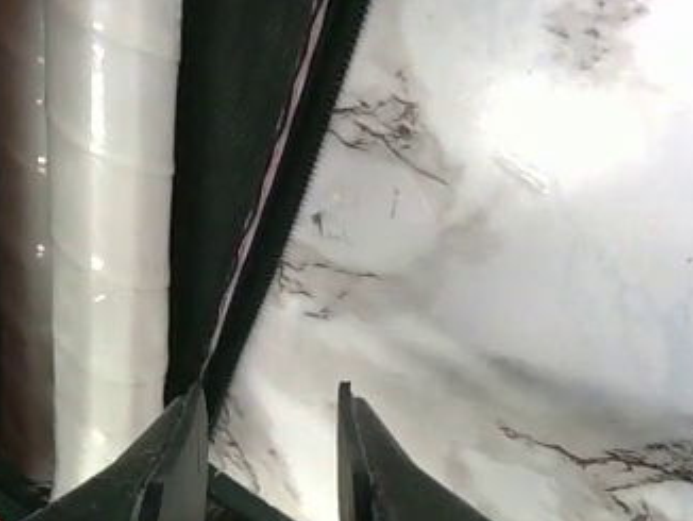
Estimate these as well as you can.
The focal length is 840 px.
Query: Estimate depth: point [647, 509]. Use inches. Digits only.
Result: 6.3
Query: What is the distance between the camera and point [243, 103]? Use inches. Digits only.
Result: 7.1
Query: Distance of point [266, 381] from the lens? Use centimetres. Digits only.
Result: 21.0
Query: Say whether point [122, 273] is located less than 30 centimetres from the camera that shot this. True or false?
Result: true
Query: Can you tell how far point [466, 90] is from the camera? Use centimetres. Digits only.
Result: 15.6
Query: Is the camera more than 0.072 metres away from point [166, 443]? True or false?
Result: true
